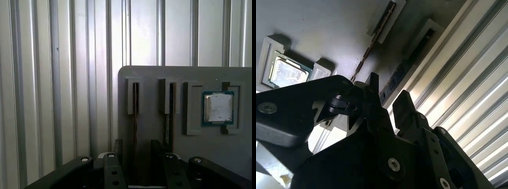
**Question:** Estimate the distance that separates the surface at [67, 131] and the grey holder plate at [153, 82]. Tell me briefly.
**Answer:** About 11.1 cm.

**Question:** Where along the depth axis is the processor chip at [217, 108], counting from the camera? Tell me briefly.
**Answer:** 16.4 cm.

**Question:** Determine whether the ram at [134, 107] is located at a distance greater than 11 cm from the camera.
**Answer:** yes

**Question:** Is the grey holder plate at [153, 82] at less than 6.9 cm from the camera?
**Answer:** no

**Question:** Tell me the distance between the processor chip at [217, 108] and the ram at [134, 107]. Tell me briefly.
**Answer:** I'd say 9.0 cm.

**Question:** What's the distance from my viewpoint to the surface at [67, 131]? Tell me briefly.
**Answer:** The camera is 17.5 cm from the surface at [67, 131].

